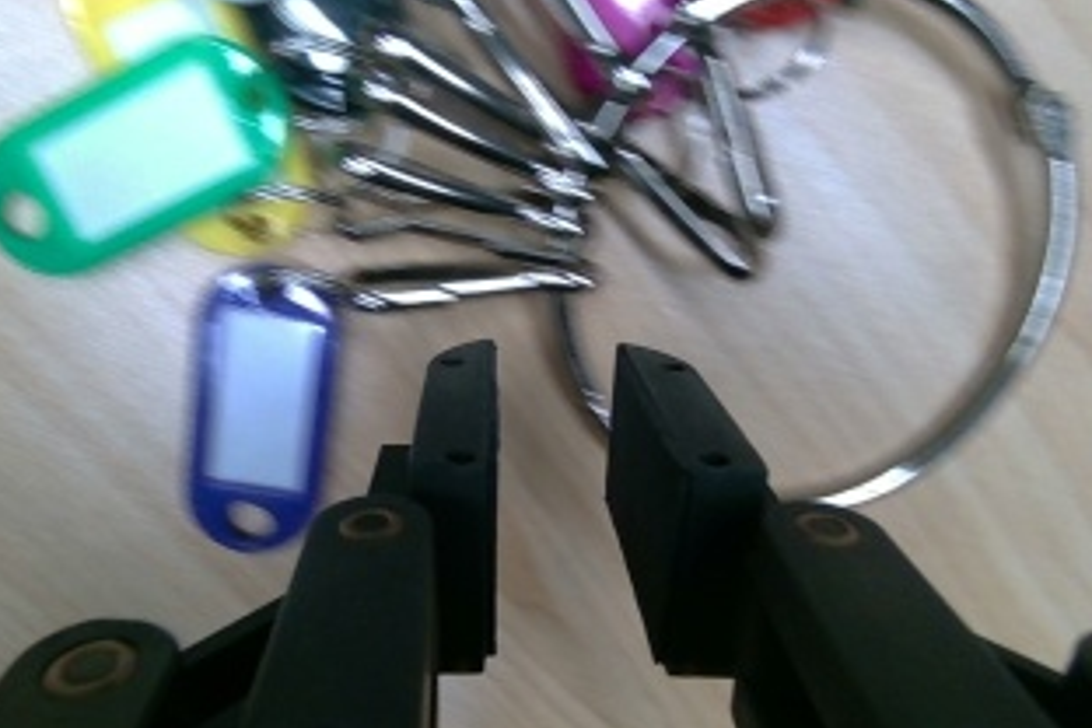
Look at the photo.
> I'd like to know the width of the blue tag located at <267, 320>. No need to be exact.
2 centimeters
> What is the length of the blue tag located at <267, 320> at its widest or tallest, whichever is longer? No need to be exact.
5 centimeters
